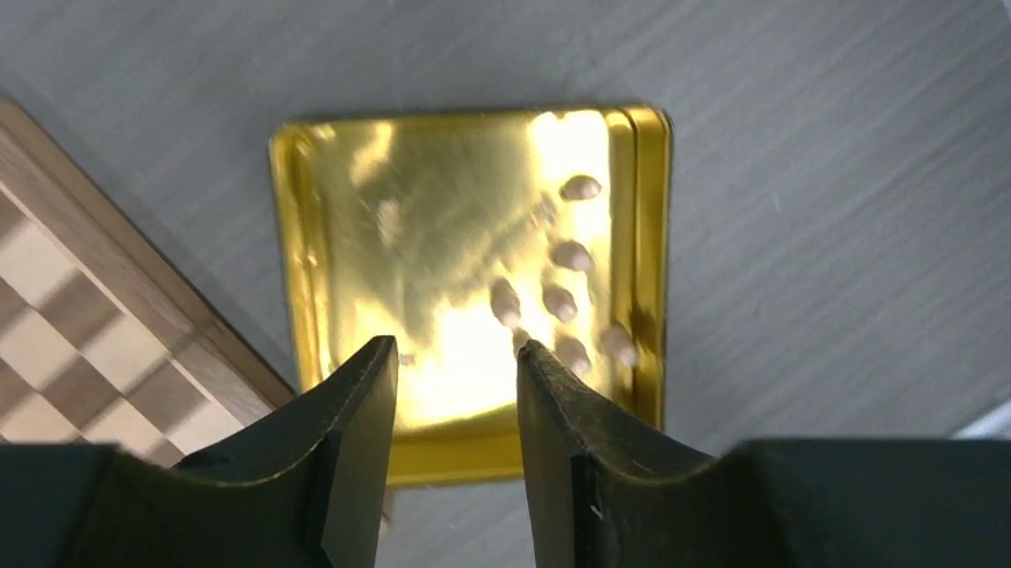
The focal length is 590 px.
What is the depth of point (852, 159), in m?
0.304
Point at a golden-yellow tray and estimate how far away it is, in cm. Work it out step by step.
Position in the image: (441, 211)
Opposite edges: (292, 307), (663, 286)
Apparent span = √((663 − 292)² + (307 − 286)²) = 372 px
Physical span ≈ 17.9 cm
Depth = focal length × physical span / apparent span = 590 × 17.9 / 372 = 28.4 cm
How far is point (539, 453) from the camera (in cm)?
10.3
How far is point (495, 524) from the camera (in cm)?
33.9
